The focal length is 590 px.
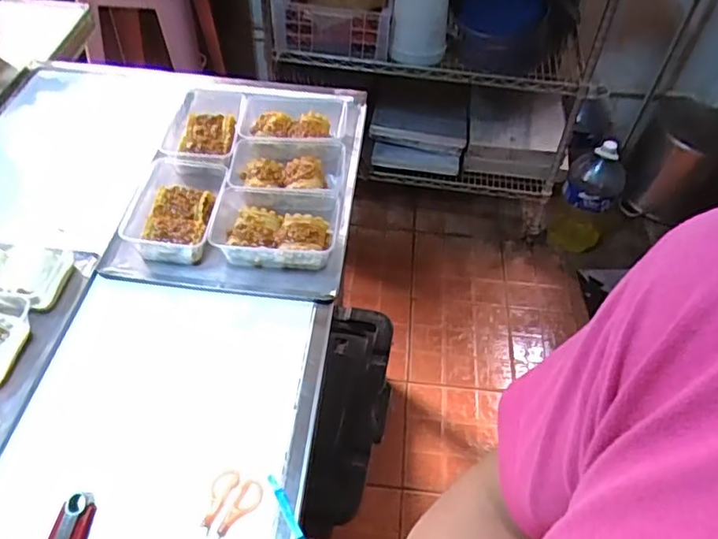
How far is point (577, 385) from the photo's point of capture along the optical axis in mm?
275

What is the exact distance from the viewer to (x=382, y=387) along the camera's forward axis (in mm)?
1077

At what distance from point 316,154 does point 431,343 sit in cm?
93.2

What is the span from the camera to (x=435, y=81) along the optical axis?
5.347ft

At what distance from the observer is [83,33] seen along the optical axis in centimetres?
131.7

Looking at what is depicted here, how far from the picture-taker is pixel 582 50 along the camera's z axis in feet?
5.561

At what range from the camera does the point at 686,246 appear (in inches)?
8.78

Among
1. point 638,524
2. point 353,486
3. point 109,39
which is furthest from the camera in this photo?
point 109,39

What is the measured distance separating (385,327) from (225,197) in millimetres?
431

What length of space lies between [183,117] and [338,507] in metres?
0.694

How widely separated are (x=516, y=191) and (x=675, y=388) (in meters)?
1.699

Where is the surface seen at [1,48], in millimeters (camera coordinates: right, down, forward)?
(-797, -493, 1312)

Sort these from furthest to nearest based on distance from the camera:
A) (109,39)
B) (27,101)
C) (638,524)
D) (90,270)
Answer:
(109,39) > (27,101) > (90,270) > (638,524)

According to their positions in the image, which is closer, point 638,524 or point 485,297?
point 638,524

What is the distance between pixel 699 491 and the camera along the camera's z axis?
195mm

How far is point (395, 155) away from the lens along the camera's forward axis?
5.876ft

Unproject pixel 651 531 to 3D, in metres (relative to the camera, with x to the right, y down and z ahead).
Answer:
(0.102, 0.091, 0.204)

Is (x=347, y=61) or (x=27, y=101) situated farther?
(x=347, y=61)

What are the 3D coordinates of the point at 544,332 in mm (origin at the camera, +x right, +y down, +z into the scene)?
(571, 195, 1809)

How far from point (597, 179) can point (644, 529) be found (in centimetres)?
172.7

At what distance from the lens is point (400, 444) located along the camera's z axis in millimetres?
1524

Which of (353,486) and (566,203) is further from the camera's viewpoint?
(566,203)

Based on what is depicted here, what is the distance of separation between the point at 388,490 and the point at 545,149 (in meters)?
1.095
